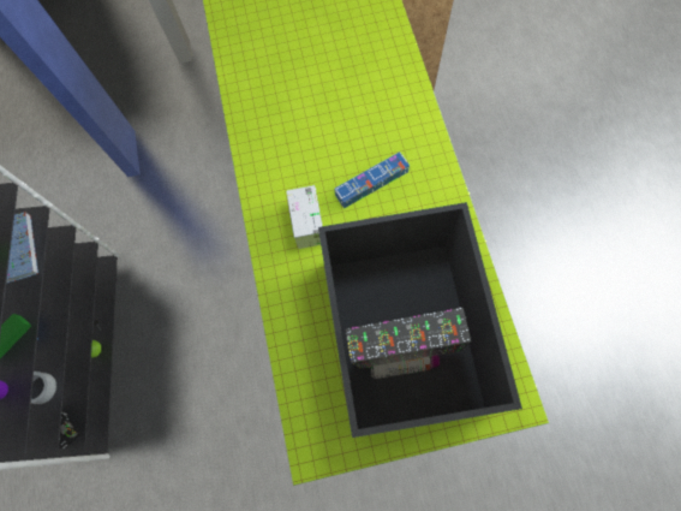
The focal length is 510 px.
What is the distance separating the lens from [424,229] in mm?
1085

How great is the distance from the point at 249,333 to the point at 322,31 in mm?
1122

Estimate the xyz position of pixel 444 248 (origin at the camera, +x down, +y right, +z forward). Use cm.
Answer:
(-1.7, 24.8, 121.5)

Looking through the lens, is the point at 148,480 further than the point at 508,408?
Yes

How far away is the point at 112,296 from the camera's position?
204.9 cm

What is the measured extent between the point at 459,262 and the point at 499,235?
105.4 cm

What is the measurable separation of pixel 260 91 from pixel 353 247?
55.8 cm

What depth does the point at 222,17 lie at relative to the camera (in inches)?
58.02

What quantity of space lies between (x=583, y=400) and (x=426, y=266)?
1072 millimetres

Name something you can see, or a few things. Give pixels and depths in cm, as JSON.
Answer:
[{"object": "box", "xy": [371, 179], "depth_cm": 124.3}]

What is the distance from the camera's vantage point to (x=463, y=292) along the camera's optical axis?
1.118m

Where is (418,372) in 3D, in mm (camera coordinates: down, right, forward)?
(257, 172, 1123)

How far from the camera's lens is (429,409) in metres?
1.096

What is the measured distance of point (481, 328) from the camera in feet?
3.349

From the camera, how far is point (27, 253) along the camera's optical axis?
1569 mm

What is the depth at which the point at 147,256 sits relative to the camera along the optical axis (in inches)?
82.95

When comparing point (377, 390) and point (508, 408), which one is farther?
point (377, 390)

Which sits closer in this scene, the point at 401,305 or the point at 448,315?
the point at 448,315
